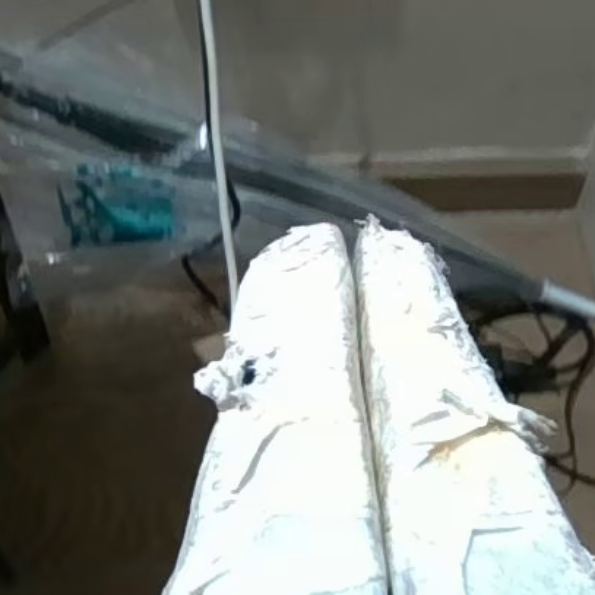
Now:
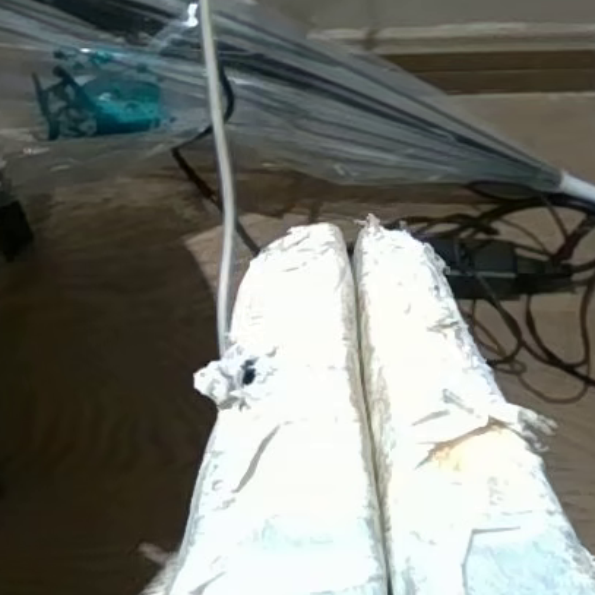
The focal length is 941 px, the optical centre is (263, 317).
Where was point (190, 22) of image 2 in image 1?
[201, 143]
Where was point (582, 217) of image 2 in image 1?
[564, 323]
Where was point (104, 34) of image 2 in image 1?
[123, 153]
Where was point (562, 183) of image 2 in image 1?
[543, 292]
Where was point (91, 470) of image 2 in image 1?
[100, 559]
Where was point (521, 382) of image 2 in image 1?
hidden
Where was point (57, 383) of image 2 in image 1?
[69, 476]
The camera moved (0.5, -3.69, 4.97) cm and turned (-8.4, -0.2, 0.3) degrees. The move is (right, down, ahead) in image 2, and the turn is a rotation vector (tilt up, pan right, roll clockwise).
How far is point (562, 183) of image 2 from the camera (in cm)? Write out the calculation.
Same point in image 1: (543, 292)
Lens distortion: small
Corrected for the turn = (543, 292) rotated by (8.4, 0.2, -0.3) degrees = (550, 151)
Parallax in y = 151 - 183 = -32 px
Pixels from centre = 151 - 317 = -166 px
Depth = (focal length * move down - pixels from centre * move ahead) / parallax = (941 * (-3.69) - (-166) * 4.97) / (-32) = (-3472.29 - (-825.02)) / (-32) = -2647.27 / (-32) = 82.7 cm
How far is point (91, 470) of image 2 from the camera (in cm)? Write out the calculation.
Same point in image 1: (100, 559)
Lens distortion: small
Corrected for the turn = (100, 559) rotated by (8.4, 0.2, -0.3) degrees = (108, 417)
Parallax in y = 417 - 470 = -53 px
Pixels from centre = 417 - 317 = 100 px
Depth = (focal length * move down - pixels from centre * move ahead) / parallax = (941 * (-3.69) - 100 * 4.97) / (-53) = (-3472.29 - 497) / (-53) = -3969.29 / (-53) = 74.9 cm
